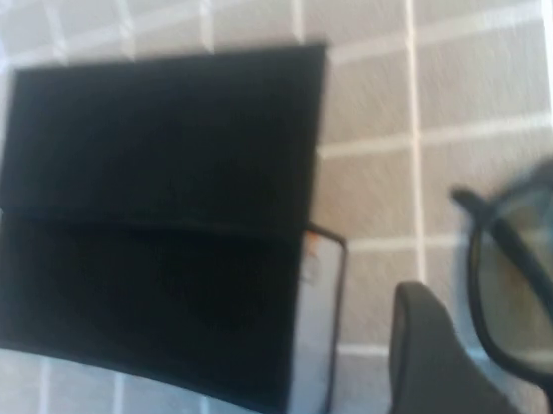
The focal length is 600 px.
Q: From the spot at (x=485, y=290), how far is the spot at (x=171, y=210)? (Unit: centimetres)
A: 12.2cm.
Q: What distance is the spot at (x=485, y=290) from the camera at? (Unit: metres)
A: 0.214m.
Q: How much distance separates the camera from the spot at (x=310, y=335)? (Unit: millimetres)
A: 214mm.
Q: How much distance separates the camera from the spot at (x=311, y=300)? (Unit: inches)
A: 8.4in.
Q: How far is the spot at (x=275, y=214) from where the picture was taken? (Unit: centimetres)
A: 21.7cm.
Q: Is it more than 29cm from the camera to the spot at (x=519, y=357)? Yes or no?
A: No.
